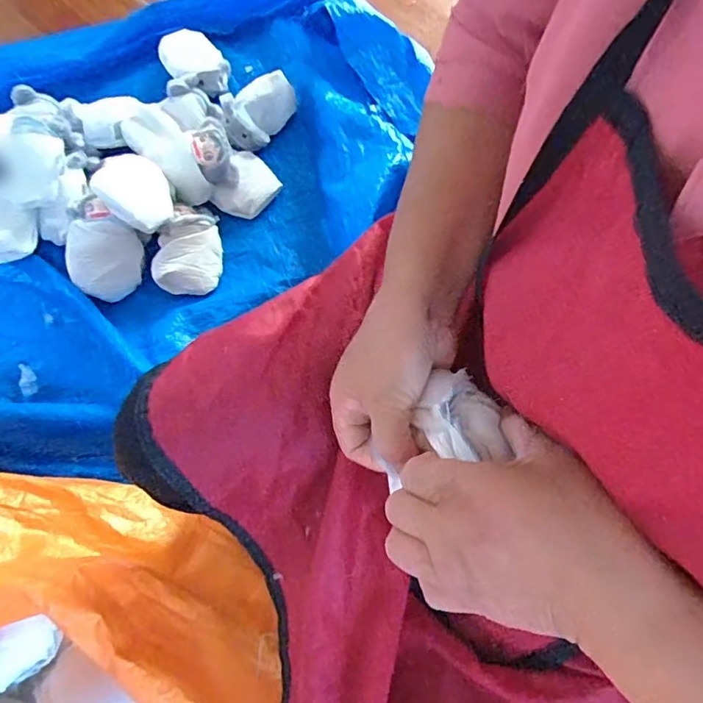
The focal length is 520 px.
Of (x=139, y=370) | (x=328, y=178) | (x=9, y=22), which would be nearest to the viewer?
(x=139, y=370)

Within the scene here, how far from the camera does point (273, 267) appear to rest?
0.927 m

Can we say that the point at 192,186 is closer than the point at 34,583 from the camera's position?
No

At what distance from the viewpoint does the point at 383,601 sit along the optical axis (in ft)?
1.282

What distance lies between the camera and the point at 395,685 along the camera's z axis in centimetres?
36.5

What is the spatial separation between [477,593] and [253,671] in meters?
0.372

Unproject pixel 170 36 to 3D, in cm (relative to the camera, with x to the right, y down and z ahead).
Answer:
(-35.9, -62.5, 102.7)

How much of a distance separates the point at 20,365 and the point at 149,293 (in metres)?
0.233

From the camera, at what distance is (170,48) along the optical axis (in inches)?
40.35

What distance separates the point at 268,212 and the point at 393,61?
0.397 metres

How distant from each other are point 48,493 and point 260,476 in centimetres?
38.1

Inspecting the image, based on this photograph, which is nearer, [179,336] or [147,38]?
[179,336]

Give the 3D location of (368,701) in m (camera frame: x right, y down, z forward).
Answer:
(0.012, 0.244, 0.361)

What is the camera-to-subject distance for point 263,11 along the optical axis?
1.074 meters

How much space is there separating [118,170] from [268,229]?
26.2 centimetres

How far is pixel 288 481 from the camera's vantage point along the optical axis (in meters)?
0.416

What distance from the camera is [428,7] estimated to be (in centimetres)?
112.5

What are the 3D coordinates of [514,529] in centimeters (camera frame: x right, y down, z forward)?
(7.5, 8.1, 23.7)

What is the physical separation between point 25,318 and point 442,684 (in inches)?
34.33

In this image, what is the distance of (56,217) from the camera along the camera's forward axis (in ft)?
2.962

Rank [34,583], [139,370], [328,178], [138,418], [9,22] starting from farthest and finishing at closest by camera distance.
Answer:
[9,22], [328,178], [139,370], [34,583], [138,418]

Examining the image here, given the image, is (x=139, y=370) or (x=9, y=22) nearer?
(x=139, y=370)

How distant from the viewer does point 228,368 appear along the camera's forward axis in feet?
1.289
